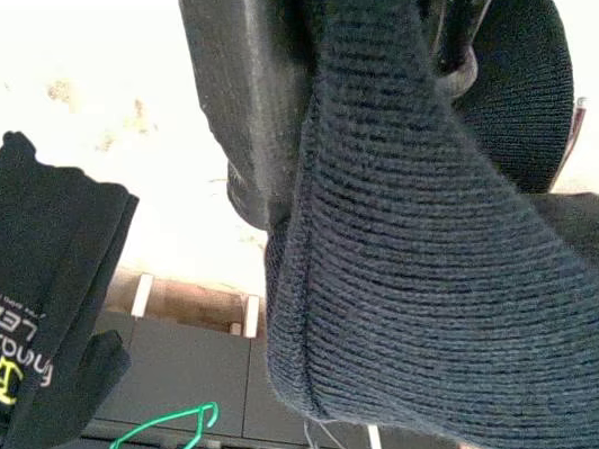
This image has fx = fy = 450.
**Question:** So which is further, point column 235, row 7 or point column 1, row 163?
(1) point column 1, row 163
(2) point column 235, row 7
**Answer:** 1

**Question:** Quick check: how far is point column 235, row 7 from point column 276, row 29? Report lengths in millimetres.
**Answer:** 6mm

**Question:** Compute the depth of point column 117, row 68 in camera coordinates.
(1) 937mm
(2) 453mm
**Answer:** 1

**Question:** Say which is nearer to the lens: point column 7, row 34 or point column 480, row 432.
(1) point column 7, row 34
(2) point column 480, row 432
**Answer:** 2

